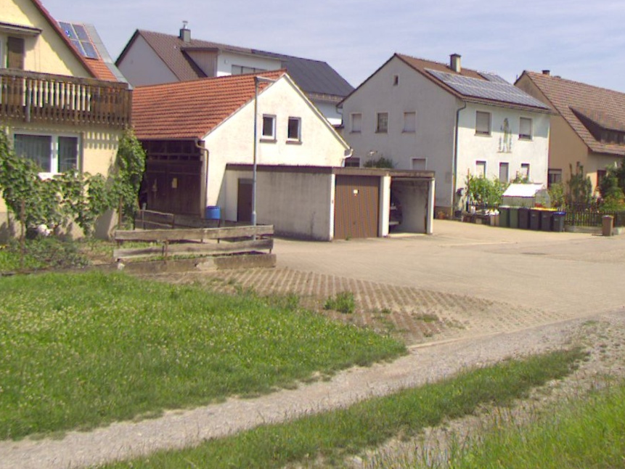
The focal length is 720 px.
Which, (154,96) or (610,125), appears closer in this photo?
(154,96)

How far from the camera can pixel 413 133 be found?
4179 cm

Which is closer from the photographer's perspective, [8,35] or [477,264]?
[477,264]

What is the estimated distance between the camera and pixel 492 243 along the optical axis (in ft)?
85.9

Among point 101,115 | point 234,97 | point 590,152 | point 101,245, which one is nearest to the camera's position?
point 101,245

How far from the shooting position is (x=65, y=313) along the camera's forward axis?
31.2 feet

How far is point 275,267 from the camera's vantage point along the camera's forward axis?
16.3 meters

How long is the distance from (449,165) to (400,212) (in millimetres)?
12185

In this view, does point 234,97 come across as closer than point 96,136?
No

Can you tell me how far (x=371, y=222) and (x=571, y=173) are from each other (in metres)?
30.8

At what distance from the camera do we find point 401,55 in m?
42.1

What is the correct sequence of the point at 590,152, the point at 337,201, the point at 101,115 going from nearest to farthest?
the point at 101,115 → the point at 337,201 → the point at 590,152

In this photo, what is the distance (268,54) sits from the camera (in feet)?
148

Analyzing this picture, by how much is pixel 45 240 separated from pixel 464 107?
1123 inches

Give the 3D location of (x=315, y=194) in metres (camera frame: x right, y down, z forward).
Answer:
(0.12, -1.36, 25.42)

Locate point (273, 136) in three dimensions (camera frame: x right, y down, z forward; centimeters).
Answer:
(-167, -404, 3073)

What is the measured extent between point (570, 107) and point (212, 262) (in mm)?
44615

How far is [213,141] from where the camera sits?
93.4ft

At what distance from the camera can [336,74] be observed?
53739 millimetres

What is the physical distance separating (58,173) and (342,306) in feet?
40.9

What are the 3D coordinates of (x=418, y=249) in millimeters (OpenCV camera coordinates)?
(3312, 442, 22659)

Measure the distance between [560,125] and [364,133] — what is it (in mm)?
16987

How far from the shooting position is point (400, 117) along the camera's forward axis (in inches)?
1673
